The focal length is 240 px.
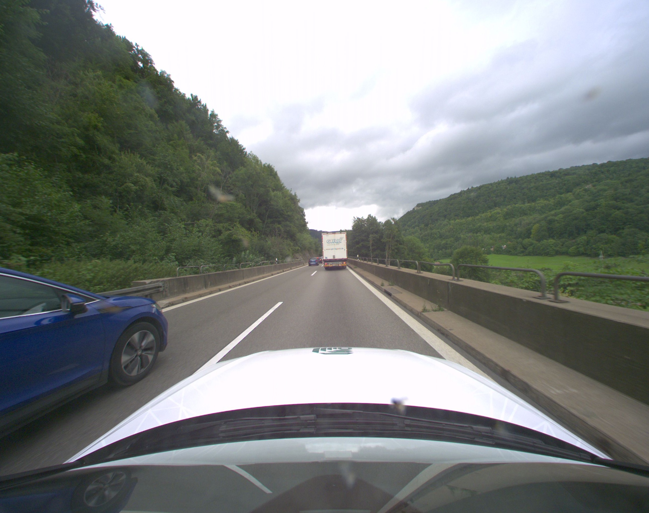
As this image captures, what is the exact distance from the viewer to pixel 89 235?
39.0 feet

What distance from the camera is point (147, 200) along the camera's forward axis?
67.4 feet

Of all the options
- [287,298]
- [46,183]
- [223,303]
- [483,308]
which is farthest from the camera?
[46,183]

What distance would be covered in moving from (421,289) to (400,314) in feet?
5.91

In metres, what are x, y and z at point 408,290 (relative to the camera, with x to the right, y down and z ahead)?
(2.92, 1.29, 8.96)

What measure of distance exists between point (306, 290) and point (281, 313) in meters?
4.35

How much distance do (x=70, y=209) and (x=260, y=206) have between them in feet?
145

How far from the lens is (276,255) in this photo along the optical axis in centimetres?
4076

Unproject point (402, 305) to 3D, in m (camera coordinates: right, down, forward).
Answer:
(2.16, 1.47, 7.16)

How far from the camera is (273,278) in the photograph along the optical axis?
17619 mm

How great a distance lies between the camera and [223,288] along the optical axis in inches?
474

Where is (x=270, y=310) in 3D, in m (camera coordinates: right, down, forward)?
(-1.66, 1.56, 6.91)

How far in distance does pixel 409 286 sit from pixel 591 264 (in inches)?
323

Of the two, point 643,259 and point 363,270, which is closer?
point 643,259

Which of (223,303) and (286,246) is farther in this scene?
(286,246)

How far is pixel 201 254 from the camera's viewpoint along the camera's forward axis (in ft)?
54.5

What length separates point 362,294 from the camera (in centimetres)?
952

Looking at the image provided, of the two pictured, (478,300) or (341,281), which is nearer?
(478,300)

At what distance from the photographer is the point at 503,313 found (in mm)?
3884

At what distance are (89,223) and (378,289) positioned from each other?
1391 cm

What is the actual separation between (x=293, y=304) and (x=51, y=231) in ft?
31.6

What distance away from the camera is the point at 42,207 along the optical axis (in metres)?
8.19

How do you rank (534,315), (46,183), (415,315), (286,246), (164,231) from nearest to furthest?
(534,315) → (415,315) → (46,183) → (164,231) → (286,246)
